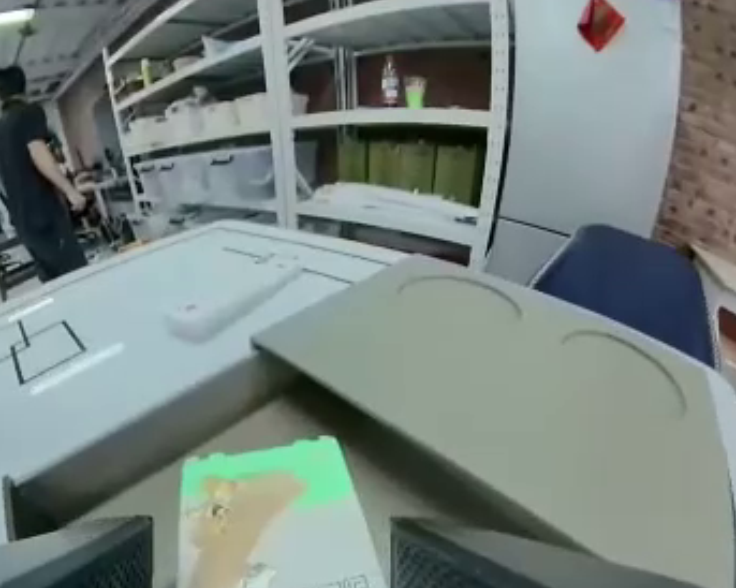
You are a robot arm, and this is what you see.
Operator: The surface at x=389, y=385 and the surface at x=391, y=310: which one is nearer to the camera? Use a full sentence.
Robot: Between the surface at x=389, y=385 and the surface at x=391, y=310, the one more in the foreground is the surface at x=389, y=385.
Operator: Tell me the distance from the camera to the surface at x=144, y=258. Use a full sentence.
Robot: The camera is separated from the surface at x=144, y=258 by 42.5 centimeters.
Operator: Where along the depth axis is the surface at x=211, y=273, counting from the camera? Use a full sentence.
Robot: The camera is separated from the surface at x=211, y=273 by 37.3 centimeters.
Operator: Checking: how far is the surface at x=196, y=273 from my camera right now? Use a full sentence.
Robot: The distance between the lens and the surface at x=196, y=273 is 37.2 centimeters.
